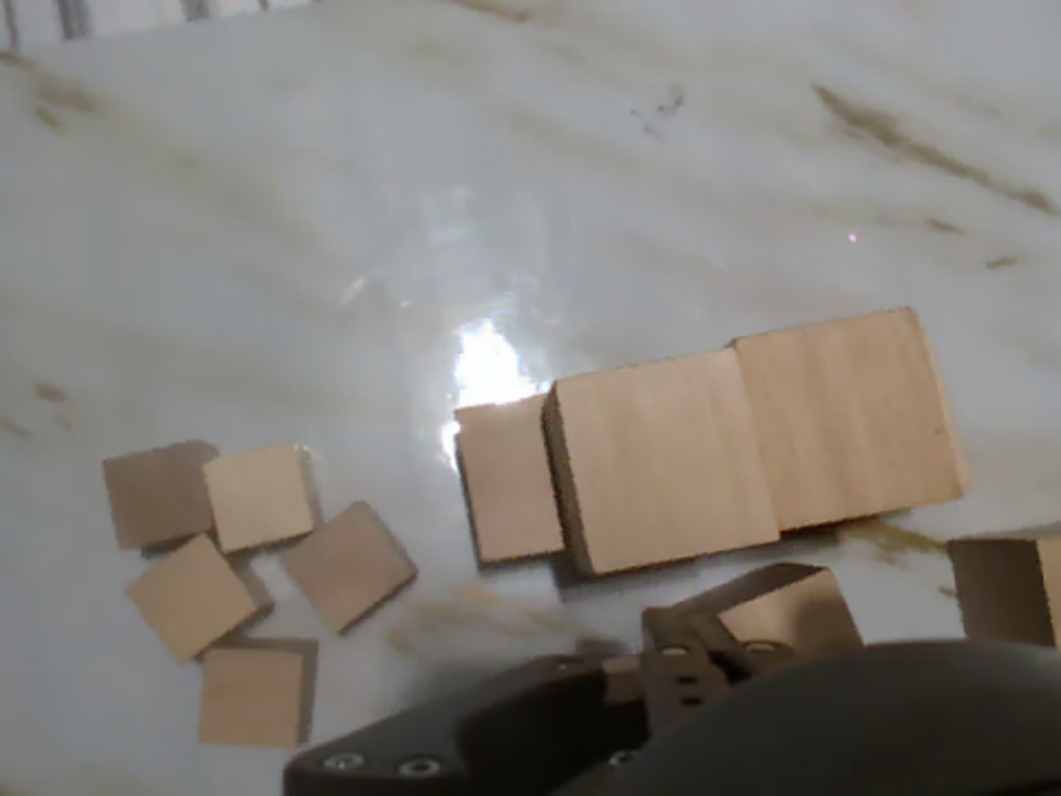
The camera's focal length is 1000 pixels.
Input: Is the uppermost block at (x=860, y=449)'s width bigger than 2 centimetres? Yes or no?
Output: yes
